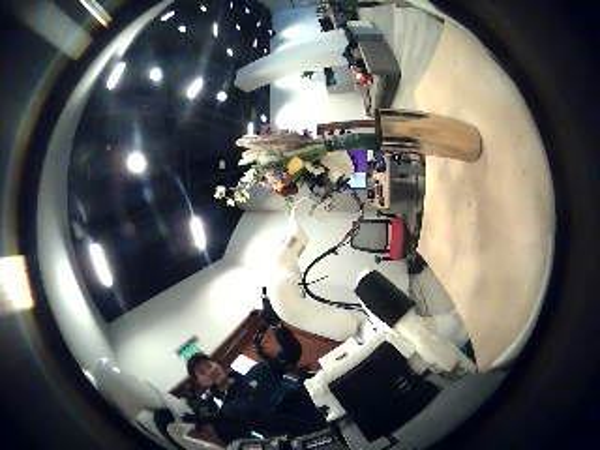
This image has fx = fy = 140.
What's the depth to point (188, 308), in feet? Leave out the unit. 4.7
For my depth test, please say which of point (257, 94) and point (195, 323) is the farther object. point (257, 94)
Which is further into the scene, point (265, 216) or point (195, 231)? point (265, 216)
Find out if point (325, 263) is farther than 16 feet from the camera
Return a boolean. False
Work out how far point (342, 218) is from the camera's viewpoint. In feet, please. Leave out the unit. 8.2
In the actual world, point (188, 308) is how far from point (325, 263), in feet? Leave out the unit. 6.8
